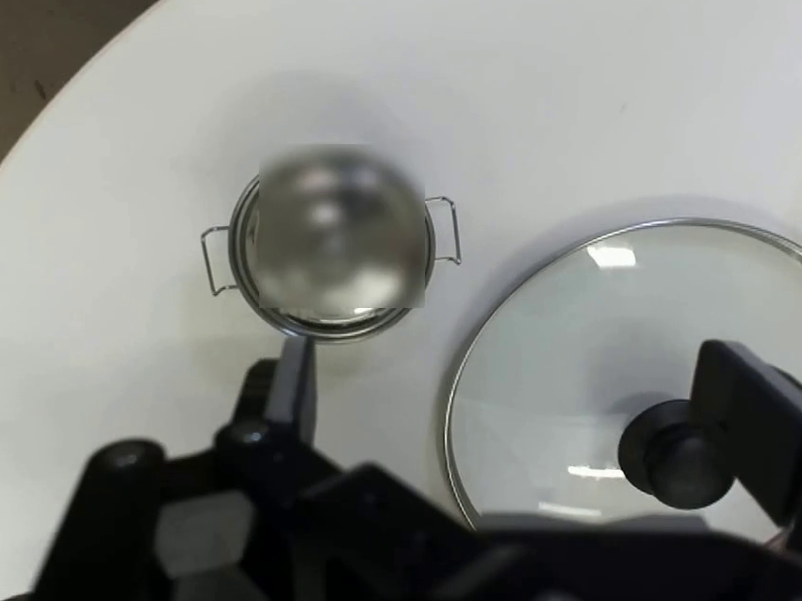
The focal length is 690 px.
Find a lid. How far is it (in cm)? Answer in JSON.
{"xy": [579, 360], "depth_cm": 38.5}
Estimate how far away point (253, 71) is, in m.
0.348
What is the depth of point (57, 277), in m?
0.386
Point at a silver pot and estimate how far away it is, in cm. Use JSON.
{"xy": [331, 242], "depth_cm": 33.5}
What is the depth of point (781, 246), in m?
0.355
